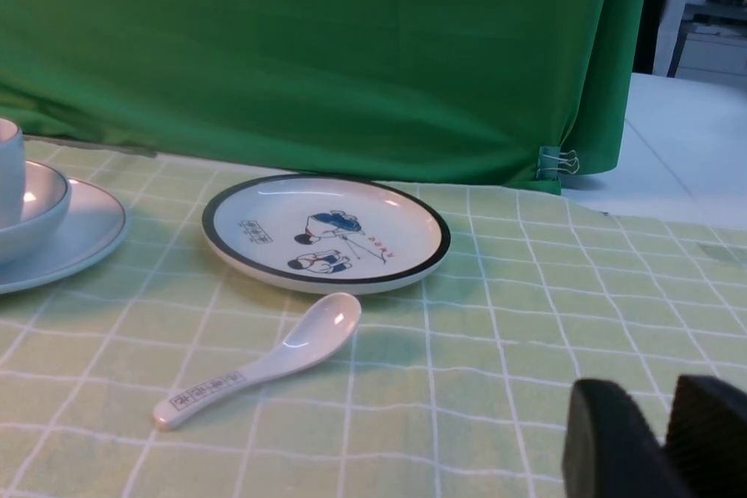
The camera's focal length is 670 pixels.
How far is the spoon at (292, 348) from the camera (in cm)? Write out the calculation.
Actual size ≈ 13.4 cm
Edge pixels: (166, 430), (360, 305)
Size in the image = √((360 − 166)² + (430 − 305)²) = 231 px
Distance = focal length × actual size ÷ size in the image = 670 × 13.4 ÷ 231 = 38.9 cm
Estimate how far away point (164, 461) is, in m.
0.33
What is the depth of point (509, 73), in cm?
61.5
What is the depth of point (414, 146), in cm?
65.2
